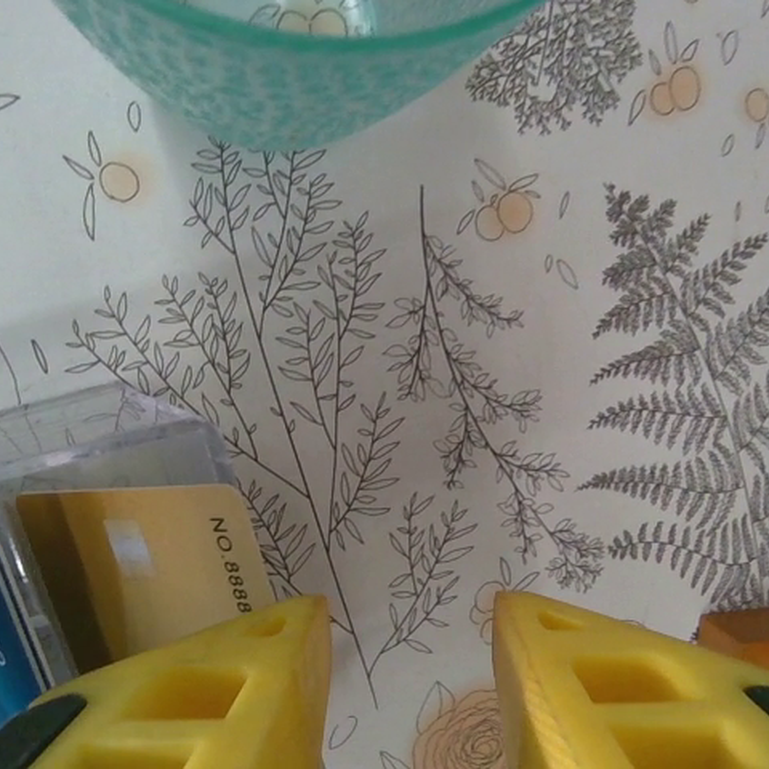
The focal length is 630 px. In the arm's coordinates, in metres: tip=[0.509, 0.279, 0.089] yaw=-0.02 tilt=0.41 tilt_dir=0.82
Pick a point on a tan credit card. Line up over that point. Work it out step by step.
Tan credit card: pixel (146, 567)
Where the gripper would land: (332, 489)
Offset right in the image ≈ -0.039 m
Offset up in the image ≈ 0.005 m (measured parallel to the ground, though from here the point appears below the landing spot)
Image right, in the arm's axes = (cos(yaw), sin(yaw)) = (cos(-0.02), sin(-0.02)) = (1.000, -0.020)
Image up, in the arm's axes = (-sin(yaw), cos(yaw)) = (0.020, 1.000)
Move = offset right × image right + offset up × image up = -0.039 × (1.000, -0.020) + 0.005 × (0.020, 1.000) = (-0.039, 0.006) m
Target = tip + move = (0.509, 0.279) + (-0.039, 0.006) = (0.470, 0.285) m
Distance to move = √((-0.039)² + 0.006²) = 0.039 m
Lined up already (within 0.02 m)? 0.039 ≥ 0.02, so no
